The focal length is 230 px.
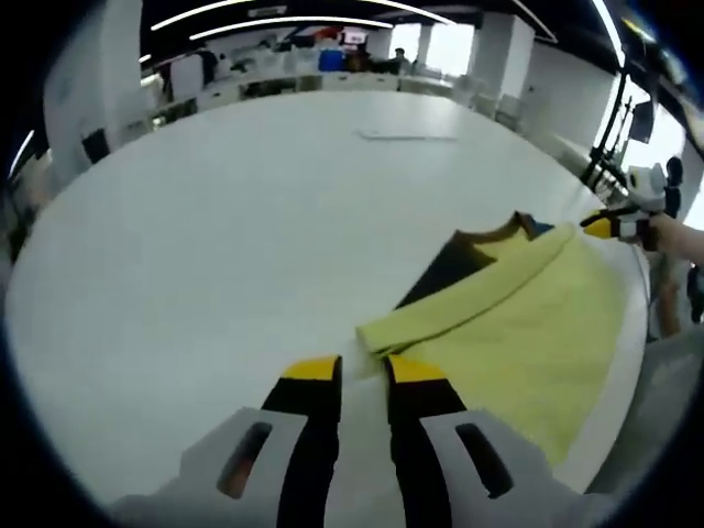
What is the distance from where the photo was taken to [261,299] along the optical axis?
0.158m

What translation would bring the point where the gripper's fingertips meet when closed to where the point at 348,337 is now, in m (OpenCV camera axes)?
(-0.006, 0.001, 0.022)

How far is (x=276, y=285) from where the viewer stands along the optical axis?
0.167m

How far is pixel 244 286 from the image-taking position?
6.42 inches

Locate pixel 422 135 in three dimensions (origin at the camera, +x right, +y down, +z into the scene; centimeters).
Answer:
(12.8, -25.4, 42.6)

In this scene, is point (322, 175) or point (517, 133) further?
point (517, 133)

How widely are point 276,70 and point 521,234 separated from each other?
90.30 inches

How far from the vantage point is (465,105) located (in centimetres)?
186.3

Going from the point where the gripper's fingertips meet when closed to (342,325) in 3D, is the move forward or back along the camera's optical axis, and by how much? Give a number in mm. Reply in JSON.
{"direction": "forward", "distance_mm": 27}

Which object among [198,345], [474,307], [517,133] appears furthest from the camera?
[517,133]

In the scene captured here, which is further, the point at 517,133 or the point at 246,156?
the point at 517,133

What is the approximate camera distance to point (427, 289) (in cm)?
17.2

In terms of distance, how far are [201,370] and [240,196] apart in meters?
0.194

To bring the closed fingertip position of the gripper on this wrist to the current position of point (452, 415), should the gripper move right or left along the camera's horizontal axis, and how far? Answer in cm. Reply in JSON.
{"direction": "right", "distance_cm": 3.4}

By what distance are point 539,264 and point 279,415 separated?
26.4 centimetres

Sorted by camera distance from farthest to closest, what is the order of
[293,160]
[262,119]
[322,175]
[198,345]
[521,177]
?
1. [262,119]
2. [521,177]
3. [293,160]
4. [322,175]
5. [198,345]

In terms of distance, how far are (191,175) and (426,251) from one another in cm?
34.8

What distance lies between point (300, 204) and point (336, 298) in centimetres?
11.9

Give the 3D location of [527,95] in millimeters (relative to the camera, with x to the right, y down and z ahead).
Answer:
(3506, -3446, 3043)

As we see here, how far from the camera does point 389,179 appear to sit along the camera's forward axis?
282 millimetres

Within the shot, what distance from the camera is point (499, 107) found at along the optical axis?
2.582 metres

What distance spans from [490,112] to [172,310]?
390.7 centimetres

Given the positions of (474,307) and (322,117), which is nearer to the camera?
(474,307)

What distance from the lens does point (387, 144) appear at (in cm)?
36.8

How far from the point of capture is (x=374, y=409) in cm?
11.5

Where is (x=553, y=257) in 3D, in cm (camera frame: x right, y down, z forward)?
(23.5, -0.1, 21.4)

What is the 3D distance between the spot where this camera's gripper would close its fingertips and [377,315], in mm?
39
